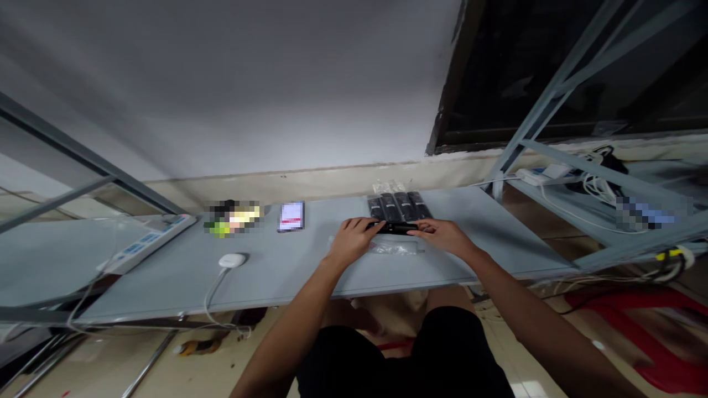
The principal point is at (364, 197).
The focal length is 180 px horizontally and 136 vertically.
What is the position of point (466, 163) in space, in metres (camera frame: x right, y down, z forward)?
(0.377, -0.165, 0.653)

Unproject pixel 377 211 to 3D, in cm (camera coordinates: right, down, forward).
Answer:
(4.2, 6.1, 56.9)

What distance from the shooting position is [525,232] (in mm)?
477

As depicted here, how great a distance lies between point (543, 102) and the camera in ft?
1.37

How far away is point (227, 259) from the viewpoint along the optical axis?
45.5 centimetres

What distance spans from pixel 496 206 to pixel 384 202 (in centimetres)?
37.0

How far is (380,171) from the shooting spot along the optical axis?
65.3 centimetres

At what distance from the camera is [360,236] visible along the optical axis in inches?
15.13

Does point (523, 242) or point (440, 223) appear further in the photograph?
point (523, 242)

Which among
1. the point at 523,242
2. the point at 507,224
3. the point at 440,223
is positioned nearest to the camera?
the point at 440,223

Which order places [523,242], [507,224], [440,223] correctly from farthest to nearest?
[507,224]
[523,242]
[440,223]

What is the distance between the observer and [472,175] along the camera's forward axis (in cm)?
68.3

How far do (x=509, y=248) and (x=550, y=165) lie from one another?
40.0 centimetres

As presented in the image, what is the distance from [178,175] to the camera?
621mm

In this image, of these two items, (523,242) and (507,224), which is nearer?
(523,242)

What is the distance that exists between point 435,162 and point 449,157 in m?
0.05

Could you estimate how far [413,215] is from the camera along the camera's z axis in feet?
1.79

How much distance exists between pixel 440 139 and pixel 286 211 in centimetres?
63.0

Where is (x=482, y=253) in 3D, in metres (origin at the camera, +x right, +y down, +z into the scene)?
(0.238, 0.151, 0.355)

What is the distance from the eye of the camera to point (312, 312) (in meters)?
0.32

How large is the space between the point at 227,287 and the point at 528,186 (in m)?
0.93

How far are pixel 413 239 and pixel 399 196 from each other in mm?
217
